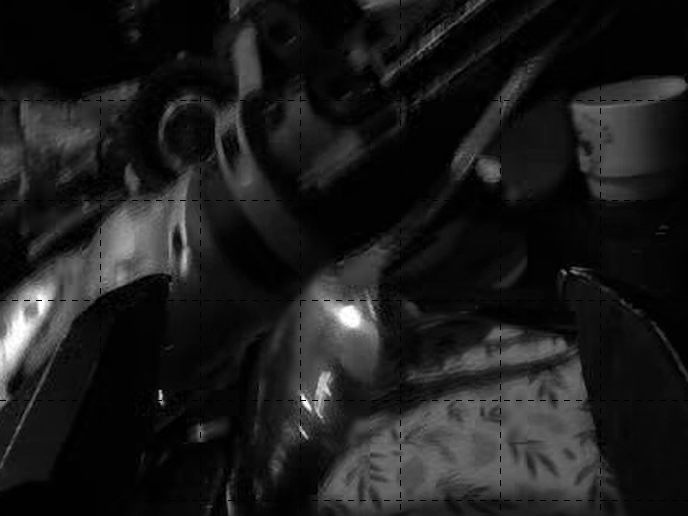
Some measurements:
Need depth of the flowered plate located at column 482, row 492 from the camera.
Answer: 0.292 m
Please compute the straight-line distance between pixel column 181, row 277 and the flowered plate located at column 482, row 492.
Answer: 0.172 m
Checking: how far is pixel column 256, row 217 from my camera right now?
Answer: 0.181 m
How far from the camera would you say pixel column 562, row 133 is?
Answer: 0.570 m
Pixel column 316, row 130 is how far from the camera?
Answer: 0.173 m
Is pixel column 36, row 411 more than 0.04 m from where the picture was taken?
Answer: Yes
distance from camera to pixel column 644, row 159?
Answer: 0.514 m
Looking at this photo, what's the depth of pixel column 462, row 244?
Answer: 0.489 m
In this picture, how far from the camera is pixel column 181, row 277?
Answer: 0.196 m
